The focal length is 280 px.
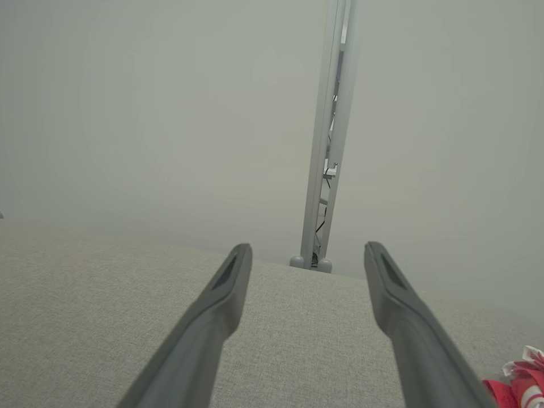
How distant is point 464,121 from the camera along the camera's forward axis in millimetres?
580

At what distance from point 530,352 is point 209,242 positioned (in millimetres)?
695

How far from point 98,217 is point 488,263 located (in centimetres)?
105.3

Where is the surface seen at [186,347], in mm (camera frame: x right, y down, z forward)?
(-22, 37, 71)

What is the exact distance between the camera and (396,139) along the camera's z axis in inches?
24.61

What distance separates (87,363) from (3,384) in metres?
0.066

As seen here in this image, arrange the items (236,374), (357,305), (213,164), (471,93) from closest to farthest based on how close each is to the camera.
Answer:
(236,374), (357,305), (471,93), (213,164)

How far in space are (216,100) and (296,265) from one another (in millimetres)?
452

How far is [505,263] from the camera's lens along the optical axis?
61.0 centimetres

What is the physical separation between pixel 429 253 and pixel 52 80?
105.4 centimetres

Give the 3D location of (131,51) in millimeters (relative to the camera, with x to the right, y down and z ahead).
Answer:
(-331, -359, 724)

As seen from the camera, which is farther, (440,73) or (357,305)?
(440,73)

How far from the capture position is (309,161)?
68.2cm

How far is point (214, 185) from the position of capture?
0.747 metres

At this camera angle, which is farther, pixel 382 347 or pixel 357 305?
pixel 357 305

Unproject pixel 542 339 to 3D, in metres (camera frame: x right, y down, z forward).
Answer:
(0.334, 0.167, 0.290)

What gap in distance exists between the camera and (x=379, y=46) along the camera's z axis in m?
0.598

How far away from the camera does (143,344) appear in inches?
11.26

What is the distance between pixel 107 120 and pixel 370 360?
81.7 cm

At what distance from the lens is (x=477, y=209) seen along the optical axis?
60.4cm

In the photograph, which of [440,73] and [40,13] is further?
[40,13]

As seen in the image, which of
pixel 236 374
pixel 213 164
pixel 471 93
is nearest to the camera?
pixel 236 374

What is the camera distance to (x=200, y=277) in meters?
0.417
